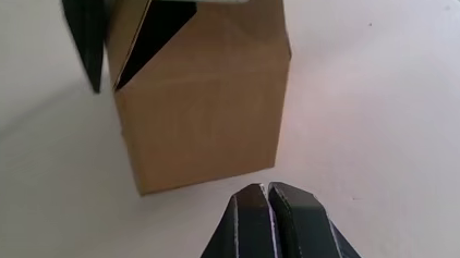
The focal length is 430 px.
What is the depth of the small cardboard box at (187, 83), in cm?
14.7
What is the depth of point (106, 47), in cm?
15.2
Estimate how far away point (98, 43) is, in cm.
15.2
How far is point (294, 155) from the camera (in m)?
0.21
